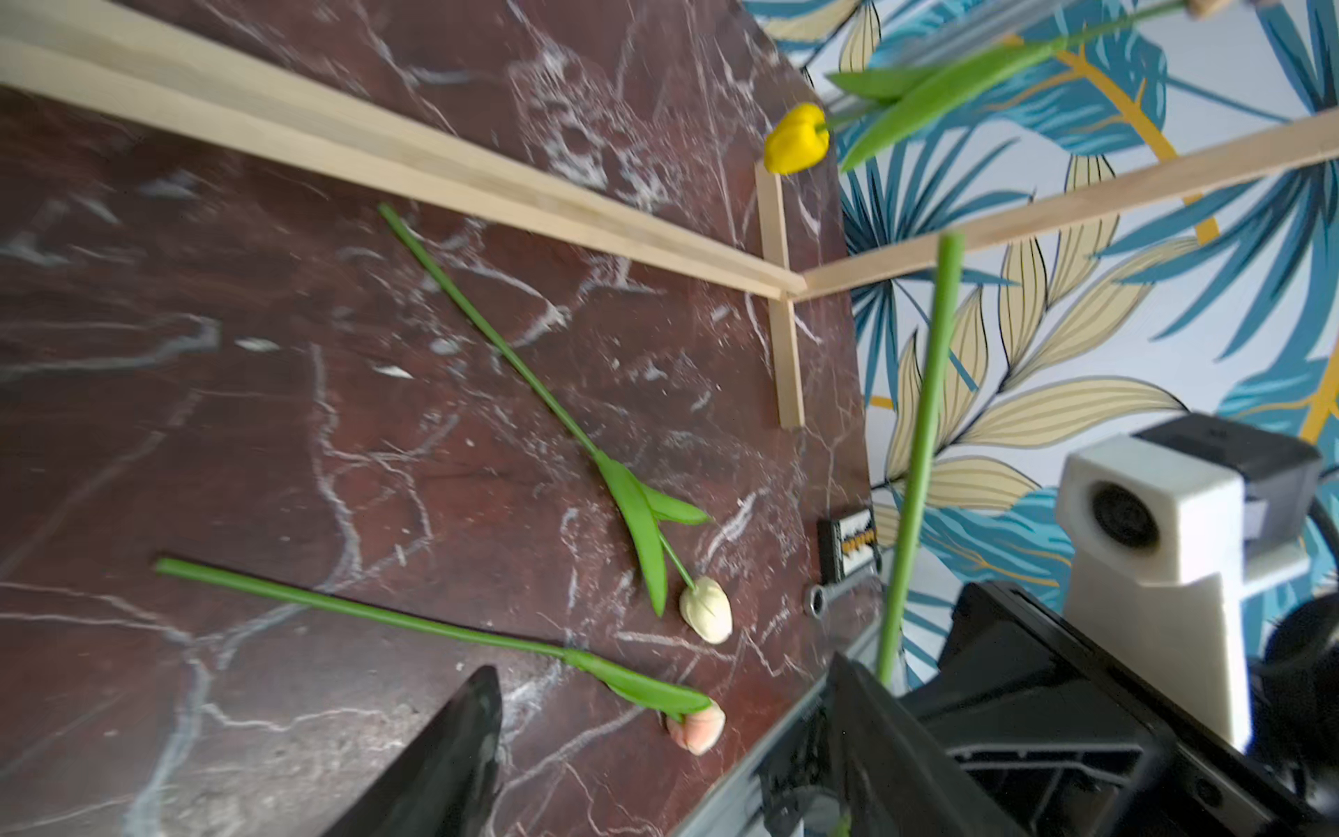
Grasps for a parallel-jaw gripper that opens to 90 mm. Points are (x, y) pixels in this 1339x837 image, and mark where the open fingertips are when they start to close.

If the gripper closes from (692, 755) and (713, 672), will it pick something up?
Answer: No

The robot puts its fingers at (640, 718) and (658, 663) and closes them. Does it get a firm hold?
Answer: Yes

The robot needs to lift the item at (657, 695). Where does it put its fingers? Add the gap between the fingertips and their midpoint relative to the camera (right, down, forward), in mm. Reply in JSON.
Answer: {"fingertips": [[630, 747], [656, 638]], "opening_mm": 62, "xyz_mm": [-16, 171, 312]}

